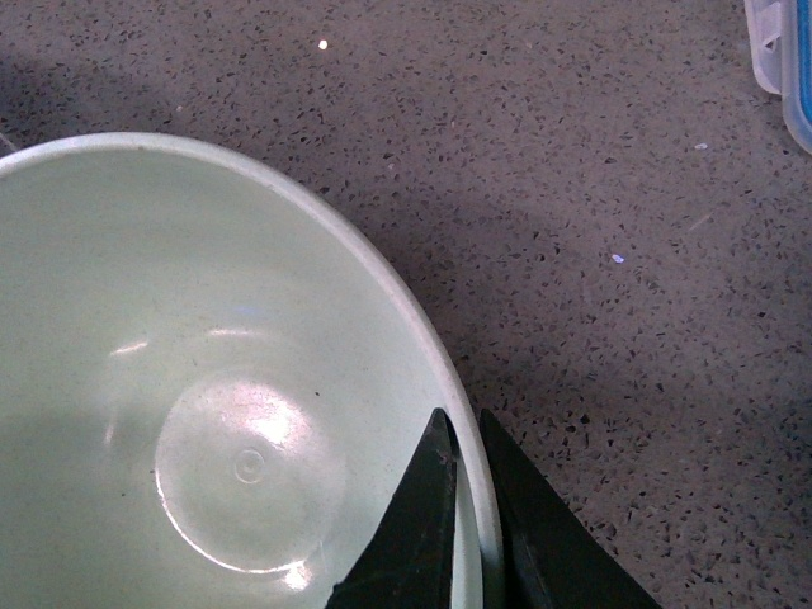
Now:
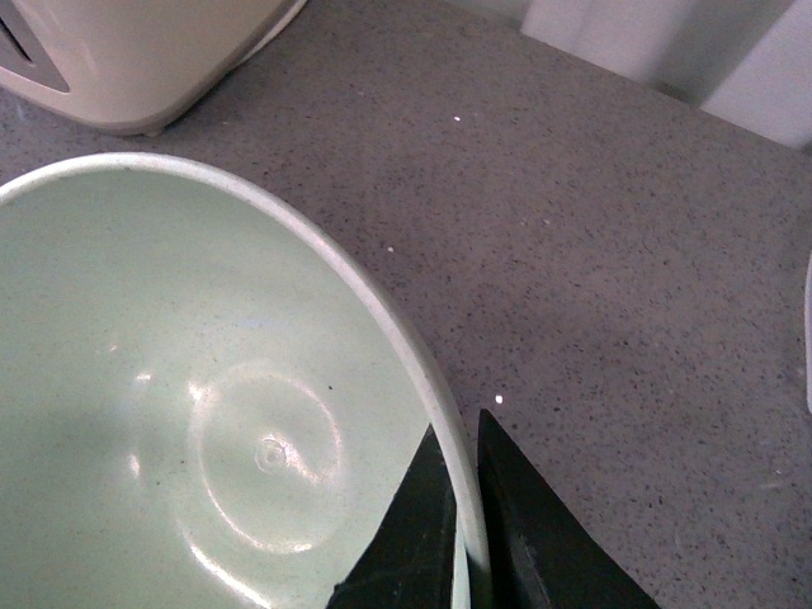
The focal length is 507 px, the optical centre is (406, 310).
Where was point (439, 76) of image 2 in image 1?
out of view
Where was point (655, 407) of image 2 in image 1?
[535, 126]
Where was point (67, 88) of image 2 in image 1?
out of view
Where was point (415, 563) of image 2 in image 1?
on the gripper
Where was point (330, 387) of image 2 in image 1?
moved
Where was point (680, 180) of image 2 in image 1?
out of view
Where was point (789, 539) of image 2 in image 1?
[748, 263]
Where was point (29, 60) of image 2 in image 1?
out of view
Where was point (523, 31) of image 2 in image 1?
out of view
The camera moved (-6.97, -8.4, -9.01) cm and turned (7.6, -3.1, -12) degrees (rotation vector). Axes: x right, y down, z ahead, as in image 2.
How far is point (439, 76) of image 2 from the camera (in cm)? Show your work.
Match in image 1: out of view, so can't triangulate
Depth ≈ 37.1 cm
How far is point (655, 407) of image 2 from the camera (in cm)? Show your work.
Match in image 1: (535, 126)
Lens distortion: small
With the camera's turn undone = (535, 126) rotated by (-7.6, 3.1, 12) degrees = (588, 229)
Disparity in y = 229 − 407 = -178 px
Pixels from centre = 229 − 310 = -81 px
Depth = (focal length × move down − pixels from centre × move ahead) ÷ disparity = (507 × (-8.4) − (-81) × (-9.01)) ÷ (-178) = (-4258.8 − 729.81) ÷ (-178) = -4988.61 ÷ (-178) = 28.0 cm
